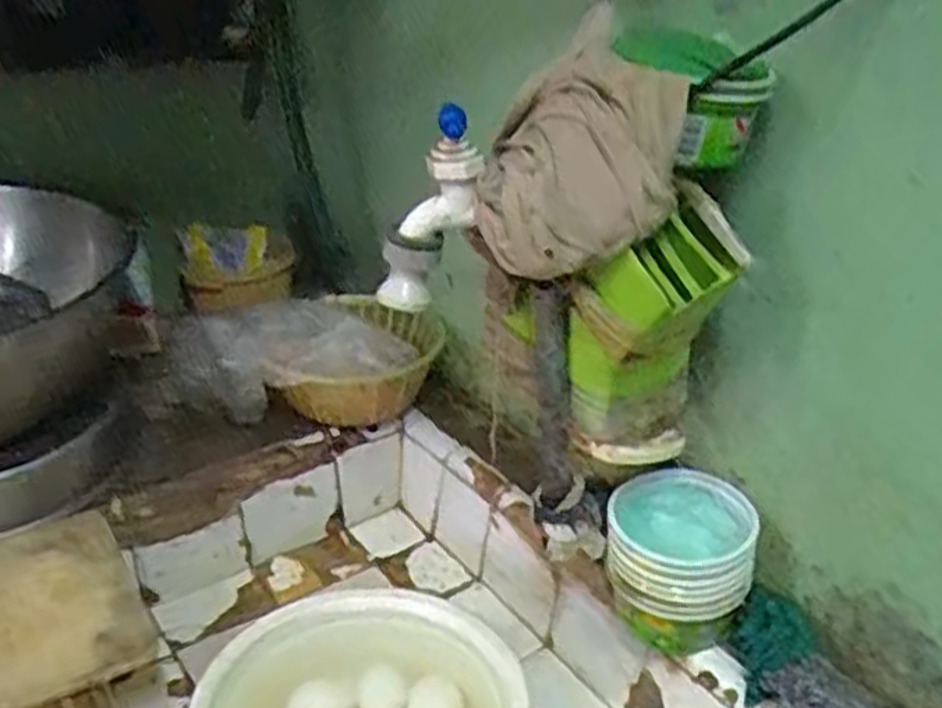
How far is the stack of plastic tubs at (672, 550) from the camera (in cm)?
77.5
